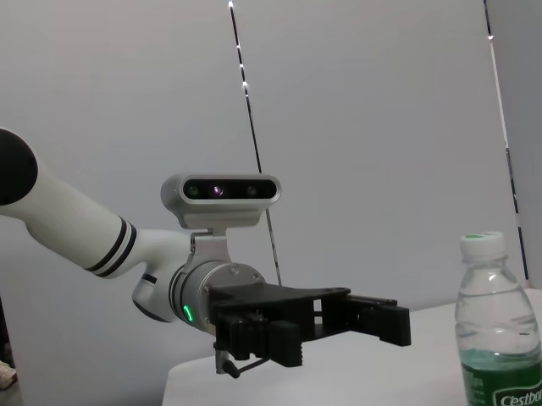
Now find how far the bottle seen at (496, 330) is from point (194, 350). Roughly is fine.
0.54 meters
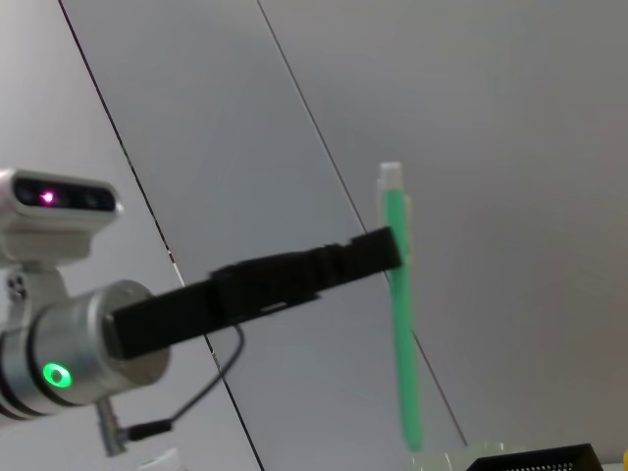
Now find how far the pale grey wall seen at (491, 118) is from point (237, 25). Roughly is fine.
0.34 meters
